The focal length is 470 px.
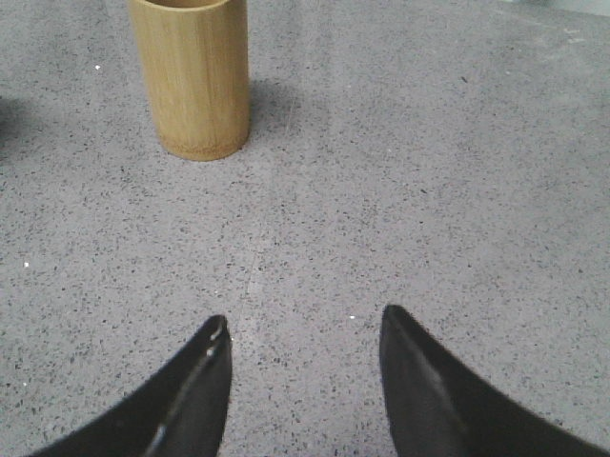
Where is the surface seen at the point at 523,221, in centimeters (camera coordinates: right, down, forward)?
(17.5, 0.3, 37.3)

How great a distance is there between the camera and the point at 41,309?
0.294 meters

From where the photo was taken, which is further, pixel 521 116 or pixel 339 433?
pixel 521 116

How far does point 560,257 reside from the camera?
353mm

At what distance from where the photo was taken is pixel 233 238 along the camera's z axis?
339 mm

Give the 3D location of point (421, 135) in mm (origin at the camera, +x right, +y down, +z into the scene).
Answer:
(109, -75, 429)

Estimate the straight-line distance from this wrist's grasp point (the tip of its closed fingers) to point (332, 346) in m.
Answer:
0.185

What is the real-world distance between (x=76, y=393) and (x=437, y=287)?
23.4cm

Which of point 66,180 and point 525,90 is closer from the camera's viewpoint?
point 66,180

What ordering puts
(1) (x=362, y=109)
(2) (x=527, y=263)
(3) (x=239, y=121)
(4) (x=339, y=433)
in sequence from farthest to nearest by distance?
(1) (x=362, y=109) → (3) (x=239, y=121) → (2) (x=527, y=263) → (4) (x=339, y=433)

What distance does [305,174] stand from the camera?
386 millimetres

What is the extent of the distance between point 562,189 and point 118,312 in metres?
0.360

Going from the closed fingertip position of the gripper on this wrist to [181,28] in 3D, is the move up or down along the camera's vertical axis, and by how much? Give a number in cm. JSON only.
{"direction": "up", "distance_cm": 14.9}

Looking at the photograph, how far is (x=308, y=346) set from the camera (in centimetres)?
29.3

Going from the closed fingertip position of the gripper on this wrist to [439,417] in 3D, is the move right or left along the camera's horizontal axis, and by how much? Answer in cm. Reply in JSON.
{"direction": "right", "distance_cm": 1.8}

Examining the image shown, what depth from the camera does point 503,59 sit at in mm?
519

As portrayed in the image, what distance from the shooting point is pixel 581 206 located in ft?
1.275

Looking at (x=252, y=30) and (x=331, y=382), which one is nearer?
(x=331, y=382)

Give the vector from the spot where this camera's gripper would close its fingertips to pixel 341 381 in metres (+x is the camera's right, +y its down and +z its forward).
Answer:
(0.021, 0.066, 0.165)

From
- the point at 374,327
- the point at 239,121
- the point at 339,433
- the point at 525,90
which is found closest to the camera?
the point at 339,433

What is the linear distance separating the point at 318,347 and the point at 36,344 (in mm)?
168

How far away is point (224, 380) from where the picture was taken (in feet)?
0.331

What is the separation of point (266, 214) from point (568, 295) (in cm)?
22.3

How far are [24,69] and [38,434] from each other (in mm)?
337

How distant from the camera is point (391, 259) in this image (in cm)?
34.0

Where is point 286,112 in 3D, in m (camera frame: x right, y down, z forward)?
(-0.014, -0.097, 0.434)

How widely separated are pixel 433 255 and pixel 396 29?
1.030ft
